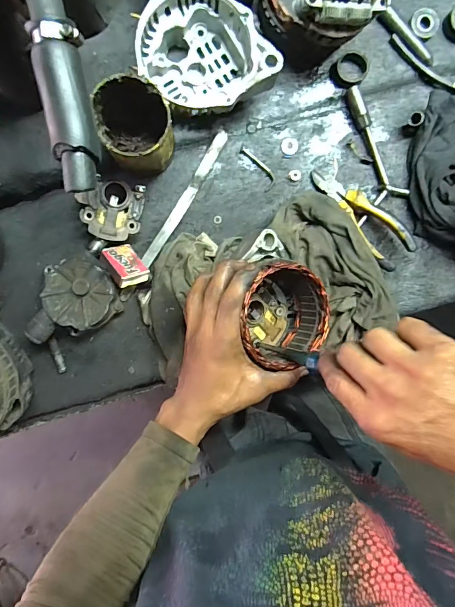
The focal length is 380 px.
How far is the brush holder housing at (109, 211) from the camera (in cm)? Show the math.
Edges: (74, 196), (144, 196)
Actual size across the view: about 8.5 cm
Size in the image = 144 - 74 = 70 px
Depth = focal length * actual size / size in the image = 380 * 8.5 / 70 = 46.1 cm
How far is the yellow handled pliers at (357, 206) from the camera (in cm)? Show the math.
Edges: (313, 170), (394, 268)
Actual size across the view: about 16.0 cm
Size in the image = sqrt((394 - 313)^2 + (268 - 170)^2) = 127 px
Depth = focal length * actual size / size in the image = 380 * 16.0 / 127 = 47.9 cm
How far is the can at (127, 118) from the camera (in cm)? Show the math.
Edges: (133, 73), (133, 172)
Actual size across the view: about 10.4 cm
Size in the image = 172 - 73 = 99 px
Depth = focal length * actual size / size in the image = 380 * 10.4 / 99 = 39.9 cm
